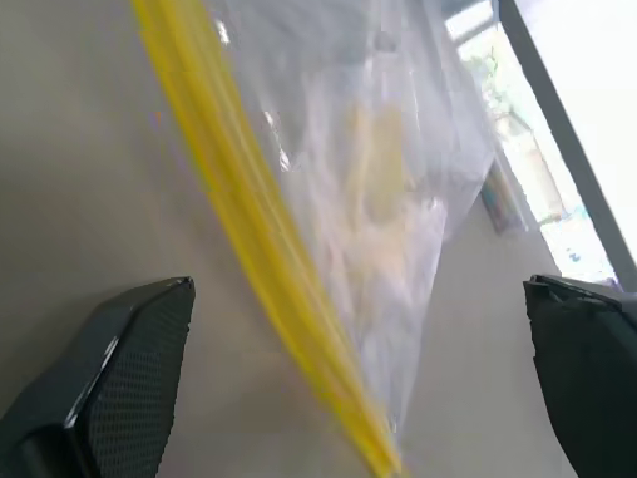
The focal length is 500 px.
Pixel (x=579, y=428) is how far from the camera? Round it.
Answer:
~8 cm.
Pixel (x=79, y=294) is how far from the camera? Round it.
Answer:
~9 cm.
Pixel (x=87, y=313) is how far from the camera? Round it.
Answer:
~9 cm.
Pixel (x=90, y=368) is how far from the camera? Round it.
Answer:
~6 cm.
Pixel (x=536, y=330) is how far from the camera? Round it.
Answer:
~9 cm.
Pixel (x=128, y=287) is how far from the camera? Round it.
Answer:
~10 cm.
